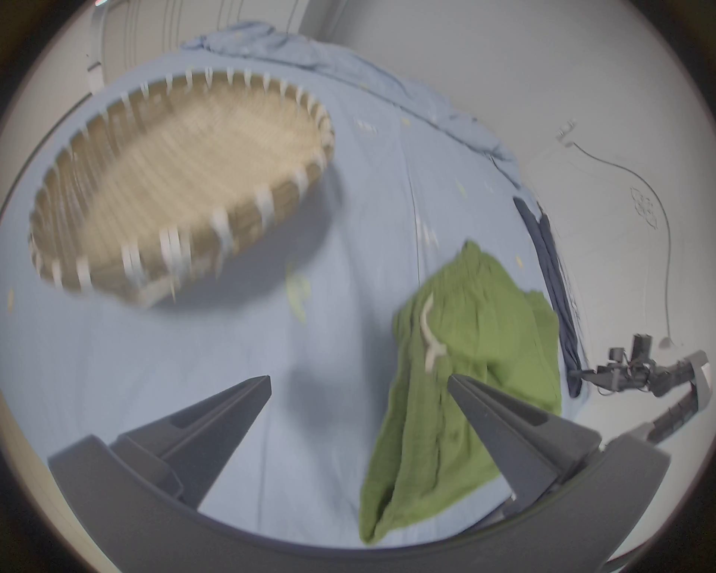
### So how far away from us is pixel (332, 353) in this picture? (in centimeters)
The z-distance from the camera to pixel (332, 353) is 14.8 cm.

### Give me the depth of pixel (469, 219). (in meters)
The distance between the lens and pixel (469, 219) is 0.322 m.

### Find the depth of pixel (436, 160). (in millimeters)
Relative to the camera, pixel (436, 160) sits at a depth of 363 mm.

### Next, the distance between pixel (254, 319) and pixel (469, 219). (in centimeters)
The straight-line distance between pixel (254, 319) and pixel (469, 219) is 37.5 cm.

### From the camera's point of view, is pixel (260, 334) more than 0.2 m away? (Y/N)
N.

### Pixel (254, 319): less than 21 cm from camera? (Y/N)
Y.

